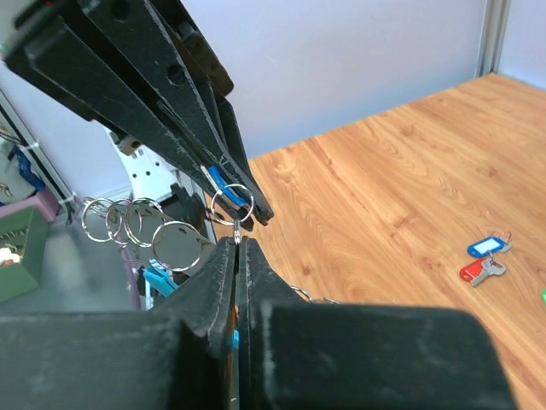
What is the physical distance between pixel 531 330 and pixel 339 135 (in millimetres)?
499

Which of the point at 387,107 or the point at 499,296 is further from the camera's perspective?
the point at 387,107

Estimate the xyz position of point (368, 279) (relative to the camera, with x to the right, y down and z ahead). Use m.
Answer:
(0.130, 0.102, 0.516)

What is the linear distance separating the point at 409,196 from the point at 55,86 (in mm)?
570

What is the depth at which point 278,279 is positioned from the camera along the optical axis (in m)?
0.099

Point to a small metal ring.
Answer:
(230, 206)

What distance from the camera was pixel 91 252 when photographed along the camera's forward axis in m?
0.670

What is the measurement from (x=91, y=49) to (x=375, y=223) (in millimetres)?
518

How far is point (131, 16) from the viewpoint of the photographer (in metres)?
0.134

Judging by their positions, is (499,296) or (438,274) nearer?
(499,296)

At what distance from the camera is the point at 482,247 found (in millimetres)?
517

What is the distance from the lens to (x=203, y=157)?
171 millimetres

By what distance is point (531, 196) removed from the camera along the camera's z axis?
0.575 metres

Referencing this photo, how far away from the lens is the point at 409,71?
86.0 centimetres

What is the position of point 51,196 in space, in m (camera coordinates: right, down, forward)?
(-0.487, -0.020, 0.758)

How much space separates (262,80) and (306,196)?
27.4 centimetres

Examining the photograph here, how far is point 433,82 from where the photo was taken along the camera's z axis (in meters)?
0.896

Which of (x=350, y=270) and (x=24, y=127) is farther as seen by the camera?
(x=24, y=127)
